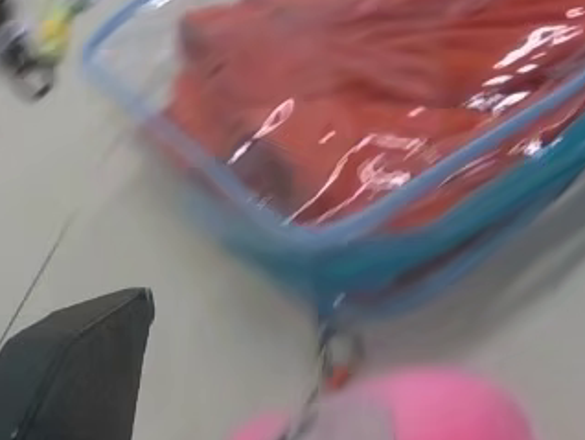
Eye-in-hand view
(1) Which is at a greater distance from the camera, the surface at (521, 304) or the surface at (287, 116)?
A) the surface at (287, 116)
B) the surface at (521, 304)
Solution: A
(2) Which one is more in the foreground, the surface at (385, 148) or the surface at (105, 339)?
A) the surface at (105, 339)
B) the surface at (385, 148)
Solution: A
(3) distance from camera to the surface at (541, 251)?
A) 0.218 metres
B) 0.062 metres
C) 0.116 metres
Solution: A
